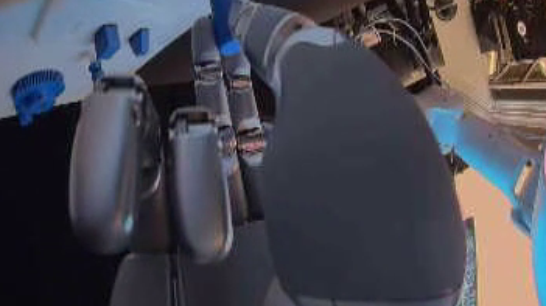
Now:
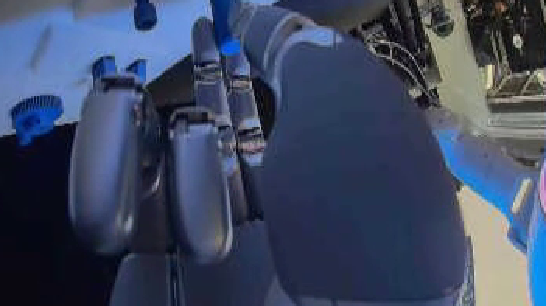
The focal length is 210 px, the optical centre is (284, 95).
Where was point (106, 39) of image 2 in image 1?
[109, 3]
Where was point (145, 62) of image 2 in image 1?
[148, 32]
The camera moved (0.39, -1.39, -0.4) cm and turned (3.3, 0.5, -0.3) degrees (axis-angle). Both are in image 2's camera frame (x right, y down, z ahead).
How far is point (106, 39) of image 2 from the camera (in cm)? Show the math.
Match in image 1: (109, 3)
Lens distortion: too large to triangulate
Depth by eye ~ 12.2 cm
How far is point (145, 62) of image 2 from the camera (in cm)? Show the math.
Match in image 1: (148, 32)
Lens distortion: too large to triangulate
Depth by eye ~ 18.9 cm
